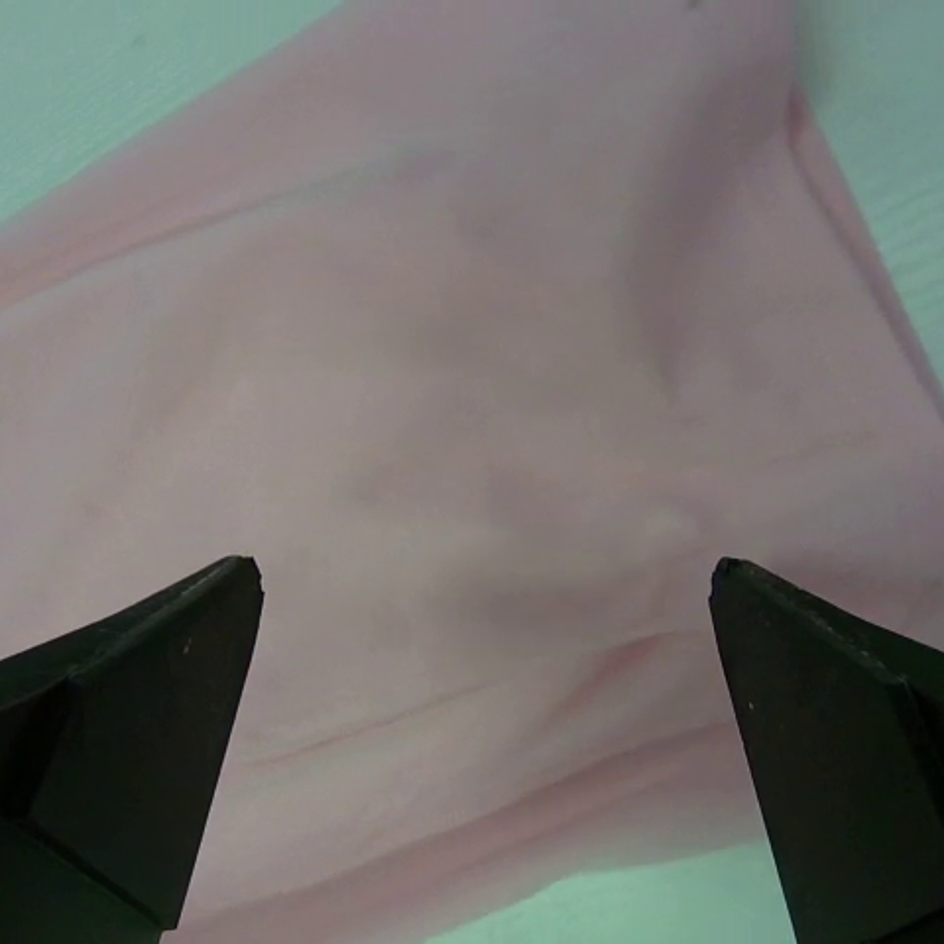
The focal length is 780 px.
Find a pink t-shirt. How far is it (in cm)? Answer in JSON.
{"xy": [449, 394], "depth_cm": 21.2}
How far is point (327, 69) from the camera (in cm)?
21.2
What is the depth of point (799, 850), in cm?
10.7
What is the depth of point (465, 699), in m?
0.22
